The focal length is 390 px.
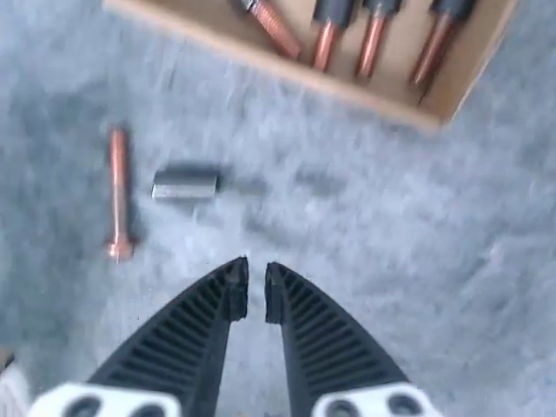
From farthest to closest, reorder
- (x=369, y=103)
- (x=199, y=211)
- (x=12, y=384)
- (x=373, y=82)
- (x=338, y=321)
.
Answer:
(x=12, y=384) > (x=199, y=211) > (x=373, y=82) > (x=369, y=103) > (x=338, y=321)

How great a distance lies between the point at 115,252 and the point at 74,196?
0.132ft

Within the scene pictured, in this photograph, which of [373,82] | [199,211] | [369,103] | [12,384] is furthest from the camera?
[12,384]

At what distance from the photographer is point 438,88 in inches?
7.66

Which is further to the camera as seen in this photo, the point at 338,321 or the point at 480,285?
the point at 480,285

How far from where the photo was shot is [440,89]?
0.193m

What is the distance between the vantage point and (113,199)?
0.217 m

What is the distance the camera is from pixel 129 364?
79mm

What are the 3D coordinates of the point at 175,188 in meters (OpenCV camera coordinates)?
(-0.063, -0.012, 0.220)

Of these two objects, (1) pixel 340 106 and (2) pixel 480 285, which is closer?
(1) pixel 340 106

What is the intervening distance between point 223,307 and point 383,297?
15.4 cm

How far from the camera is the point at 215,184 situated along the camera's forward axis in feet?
0.716

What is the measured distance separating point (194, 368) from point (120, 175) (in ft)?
0.523

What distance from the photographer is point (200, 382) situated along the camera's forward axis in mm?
79

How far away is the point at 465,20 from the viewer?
0.605 ft

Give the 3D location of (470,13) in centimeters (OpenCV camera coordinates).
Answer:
(8.6, -9.1, 18.3)

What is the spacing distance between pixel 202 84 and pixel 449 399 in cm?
24.4

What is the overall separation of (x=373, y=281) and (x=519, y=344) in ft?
0.322

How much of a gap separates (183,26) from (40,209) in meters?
0.139

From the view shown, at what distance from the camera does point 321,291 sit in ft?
0.377

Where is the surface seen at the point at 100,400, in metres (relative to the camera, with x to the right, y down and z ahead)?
(-0.034, 0.035, 0.072)

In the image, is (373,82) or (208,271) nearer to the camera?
(373,82)

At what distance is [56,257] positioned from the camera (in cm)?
23.4
